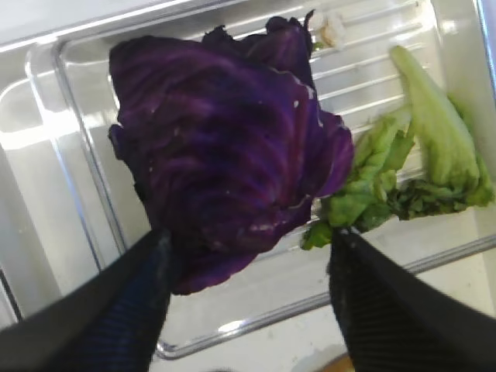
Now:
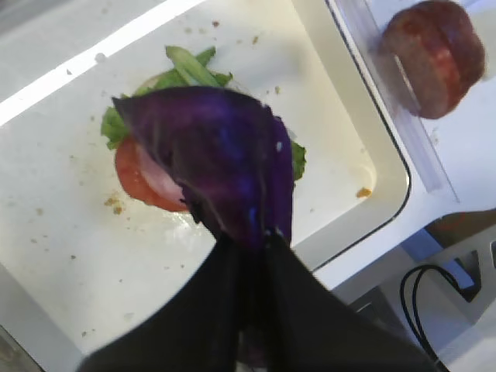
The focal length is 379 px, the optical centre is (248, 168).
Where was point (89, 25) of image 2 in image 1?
[304, 295]
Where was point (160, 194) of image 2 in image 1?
out of view
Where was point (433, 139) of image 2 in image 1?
out of view
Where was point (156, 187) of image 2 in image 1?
out of view
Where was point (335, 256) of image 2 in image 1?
out of view
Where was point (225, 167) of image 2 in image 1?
moved
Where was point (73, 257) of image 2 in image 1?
out of view
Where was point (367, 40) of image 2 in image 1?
out of view
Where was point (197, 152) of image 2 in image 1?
moved
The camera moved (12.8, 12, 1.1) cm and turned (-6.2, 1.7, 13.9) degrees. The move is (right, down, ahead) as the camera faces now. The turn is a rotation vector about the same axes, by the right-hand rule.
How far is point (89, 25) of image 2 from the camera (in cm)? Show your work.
Match in image 1: (304, 295)
Lens distortion: small
With the camera's turn undone = (304, 295) rotated by (6.2, -1.7, -13.9) degrees = (314, 236)
Parallax in x = 314 - 89 = 225 px
Pixels from centre = 314 - 248 = 66 px
Depth = (focal length * move right - pixels from centre * move ahead) / parallax = (379 * 12.8 - 66 * 1.1) / 225 = (4851.2 - 72.6) / 225 = 4778.6 / 225 = 21.2 cm
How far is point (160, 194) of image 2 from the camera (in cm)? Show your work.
Match in image 1: out of view, so can't triangulate
Depth ≈ 20.2 cm
